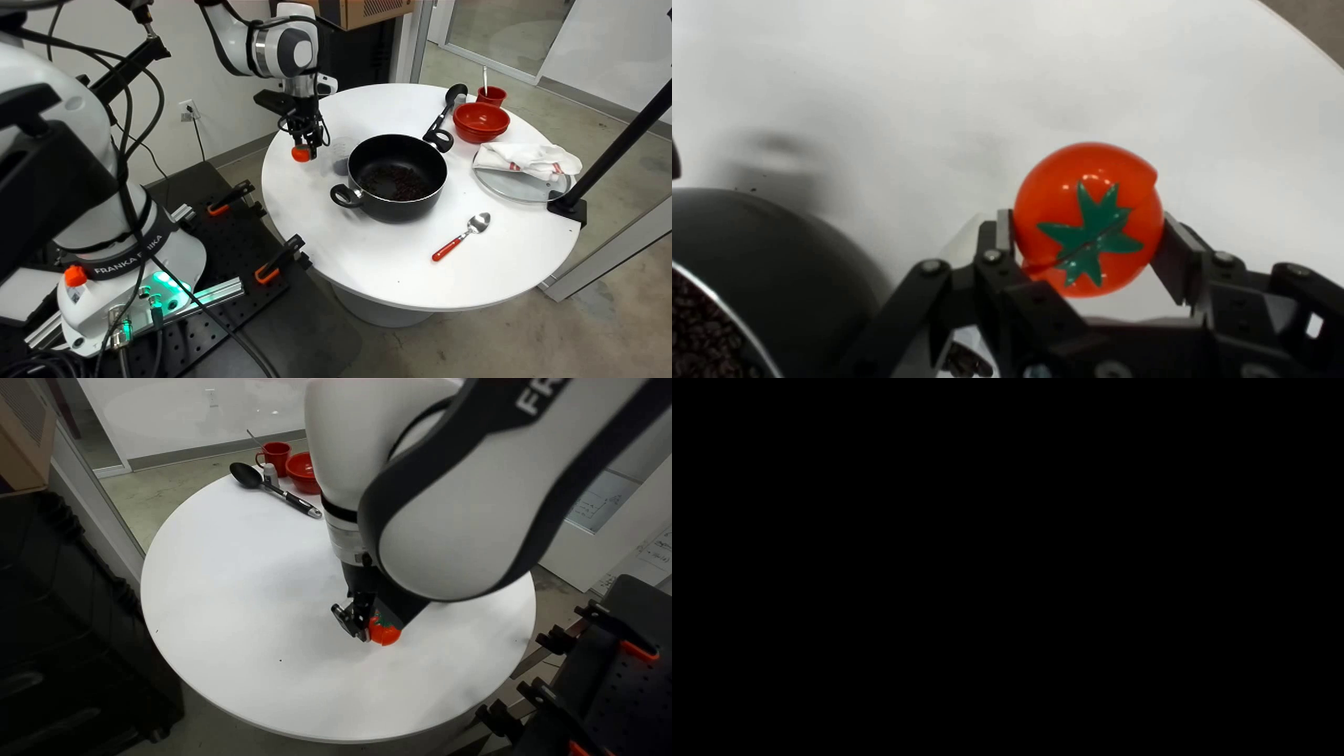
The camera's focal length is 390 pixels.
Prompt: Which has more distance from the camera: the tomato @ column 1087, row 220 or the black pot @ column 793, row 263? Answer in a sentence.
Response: From the camera's viewpoint, the farther of the black pot @ column 793, row 263 and the tomato @ column 1087, row 220 is the black pot.

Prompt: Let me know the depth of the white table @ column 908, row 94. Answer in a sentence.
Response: Along the camera's viewing axis, the white table @ column 908, row 94 is 23.4cm out.

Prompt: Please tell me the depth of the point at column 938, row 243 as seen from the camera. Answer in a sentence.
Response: From where the picture was taken, the point at column 938, row 243 is about 24.9cm away.

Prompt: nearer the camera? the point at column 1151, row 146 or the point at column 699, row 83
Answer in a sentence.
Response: Between the point at column 1151, row 146 and the point at column 699, row 83, the one closer to the camera is the point at column 1151, row 146.

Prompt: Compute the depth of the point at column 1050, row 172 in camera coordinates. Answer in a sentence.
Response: The point at column 1050, row 172 sits 14.4cm from the camera.

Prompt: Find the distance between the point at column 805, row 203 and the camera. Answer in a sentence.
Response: The camera sees the point at column 805, row 203 at a depth of 25.7cm.

